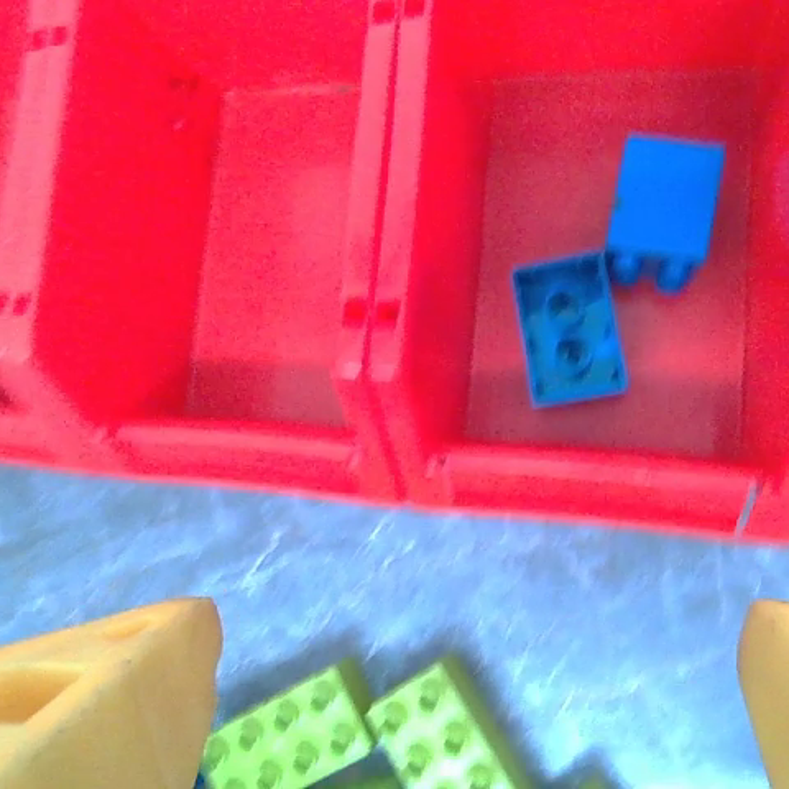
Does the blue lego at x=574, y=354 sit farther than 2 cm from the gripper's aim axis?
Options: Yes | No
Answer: Yes
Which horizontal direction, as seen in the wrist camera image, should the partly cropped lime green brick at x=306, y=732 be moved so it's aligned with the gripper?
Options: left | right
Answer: right
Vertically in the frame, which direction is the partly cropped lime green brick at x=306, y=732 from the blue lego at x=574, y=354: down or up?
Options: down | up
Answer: down
